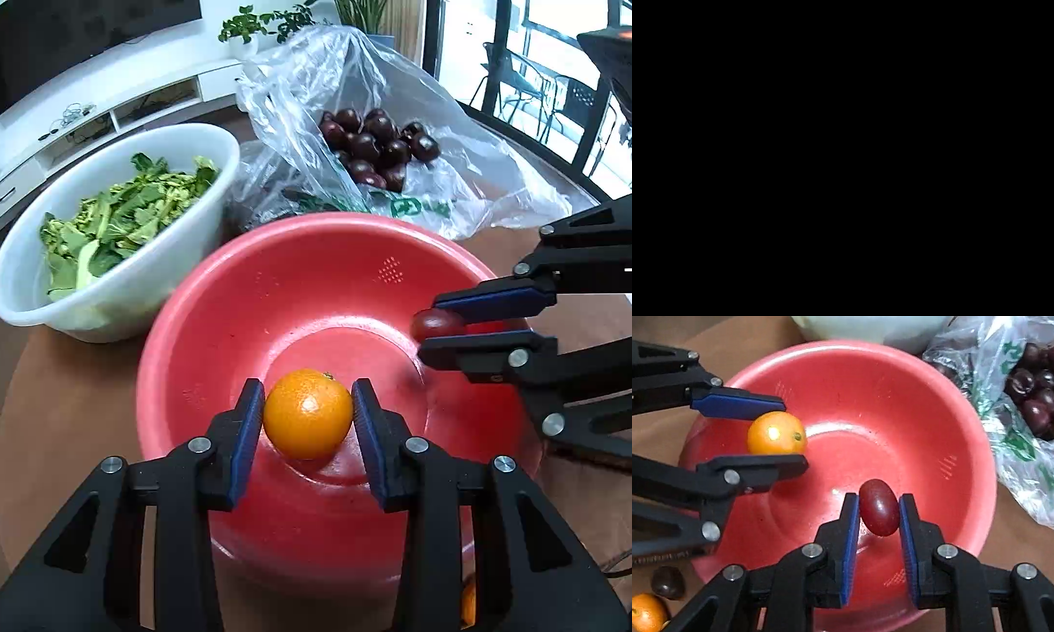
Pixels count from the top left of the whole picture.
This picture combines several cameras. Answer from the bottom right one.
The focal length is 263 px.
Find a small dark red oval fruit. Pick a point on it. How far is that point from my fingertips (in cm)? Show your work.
Where the fingertips would meet: at (880, 508), depth ≈ 12.9 cm
Small dark red oval fruit: at (878, 508), depth ≈ 11.6 cm
Forward = object depth - fingertip depth = 11.6 - 12.9 = -1.3 cm
Right of the fingertips ≈ -0.1 cm
Down from the fingertips ≈ -0.4 cm
Straight-line distance = √(forward² + right² + down²) = √((-1.3)² + (-0.1)² + (-0.4)²) = 1.4 cm
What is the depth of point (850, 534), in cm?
9.3
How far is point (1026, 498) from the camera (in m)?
0.15
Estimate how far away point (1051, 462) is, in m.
0.15
